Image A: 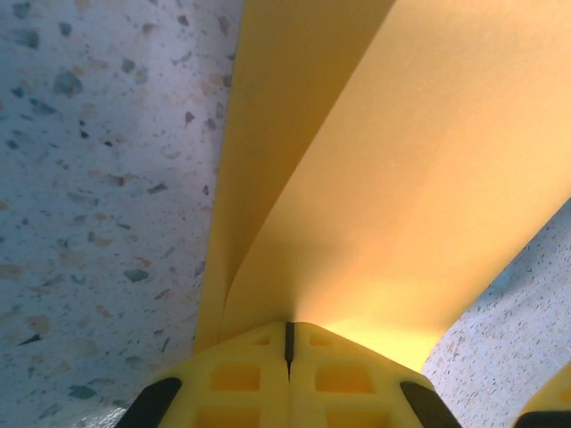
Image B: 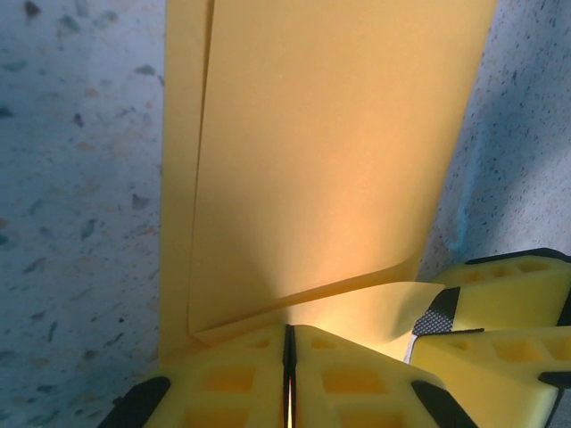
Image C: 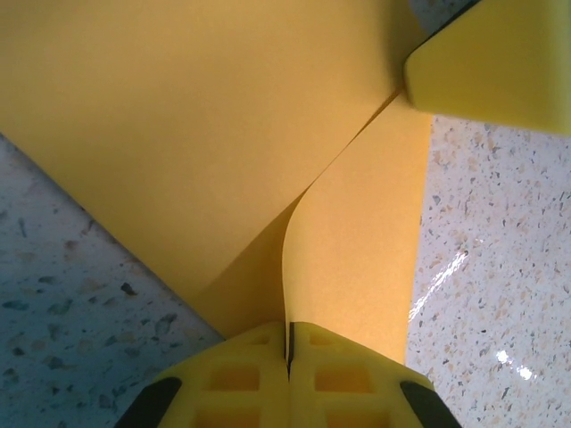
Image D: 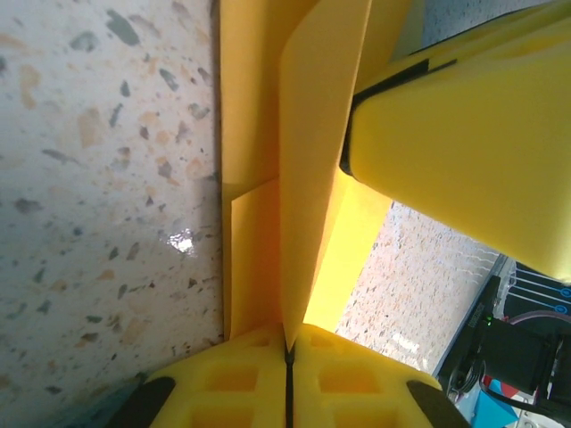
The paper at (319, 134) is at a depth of 67 mm.
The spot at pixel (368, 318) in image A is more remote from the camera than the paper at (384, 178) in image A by 24 mm.
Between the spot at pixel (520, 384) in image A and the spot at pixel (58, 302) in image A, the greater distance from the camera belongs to the spot at pixel (520, 384) in image A.
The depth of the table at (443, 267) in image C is 119 mm.
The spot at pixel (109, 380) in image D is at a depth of 61 mm.
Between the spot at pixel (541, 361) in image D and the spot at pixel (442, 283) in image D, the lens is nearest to the spot at pixel (442, 283) in image D.
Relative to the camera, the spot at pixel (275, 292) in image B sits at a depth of 89 mm.
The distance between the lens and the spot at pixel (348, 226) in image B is 99 mm.
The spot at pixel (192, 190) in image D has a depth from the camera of 65 mm.
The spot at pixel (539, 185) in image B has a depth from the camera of 210 mm.
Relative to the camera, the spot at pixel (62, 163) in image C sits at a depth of 68 mm.
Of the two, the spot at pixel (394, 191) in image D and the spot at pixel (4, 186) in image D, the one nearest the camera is the spot at pixel (4, 186) in image D.
